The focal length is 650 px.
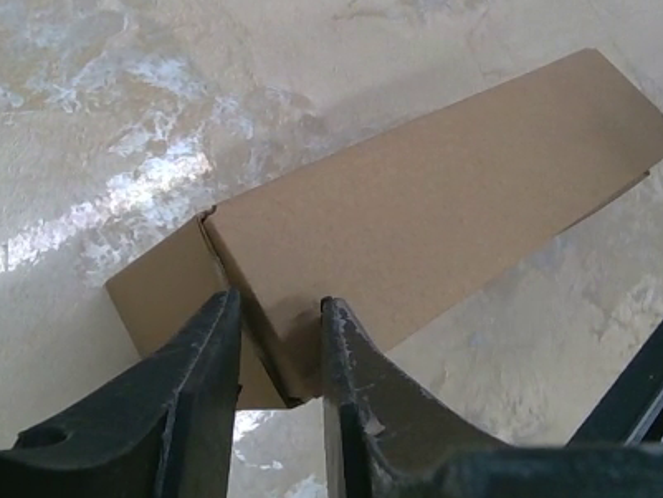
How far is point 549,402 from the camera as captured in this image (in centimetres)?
32.4

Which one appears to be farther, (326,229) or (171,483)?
(326,229)

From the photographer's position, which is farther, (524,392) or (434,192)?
(524,392)

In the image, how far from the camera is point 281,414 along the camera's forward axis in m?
0.249

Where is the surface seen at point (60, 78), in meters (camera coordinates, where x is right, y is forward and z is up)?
(-0.099, 0.229, 0.062)

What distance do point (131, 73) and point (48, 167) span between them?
50 millimetres

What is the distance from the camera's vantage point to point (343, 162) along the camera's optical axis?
0.171 m

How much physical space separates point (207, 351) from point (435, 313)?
7.6 cm

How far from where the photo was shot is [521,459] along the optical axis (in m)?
0.034

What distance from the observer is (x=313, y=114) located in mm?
285

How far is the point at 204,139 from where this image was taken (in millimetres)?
255

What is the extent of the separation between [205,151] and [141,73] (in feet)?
0.128

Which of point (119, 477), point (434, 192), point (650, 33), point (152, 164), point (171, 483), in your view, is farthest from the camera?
point (650, 33)

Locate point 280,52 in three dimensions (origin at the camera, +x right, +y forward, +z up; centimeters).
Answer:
(-2.3, 28.3, 8.8)

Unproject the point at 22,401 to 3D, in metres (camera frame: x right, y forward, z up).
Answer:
(-0.098, 0.204, -0.048)

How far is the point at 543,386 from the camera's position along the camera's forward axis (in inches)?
12.75

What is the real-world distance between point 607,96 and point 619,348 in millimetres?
174

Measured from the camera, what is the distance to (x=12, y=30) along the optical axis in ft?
0.733

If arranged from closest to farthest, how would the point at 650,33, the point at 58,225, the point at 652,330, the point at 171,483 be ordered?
1. the point at 171,483
2. the point at 58,225
3. the point at 652,330
4. the point at 650,33

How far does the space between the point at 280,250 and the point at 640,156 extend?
0.496ft

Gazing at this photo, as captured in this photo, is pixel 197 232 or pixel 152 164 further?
pixel 152 164

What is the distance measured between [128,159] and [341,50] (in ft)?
0.393

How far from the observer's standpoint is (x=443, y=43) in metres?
0.340
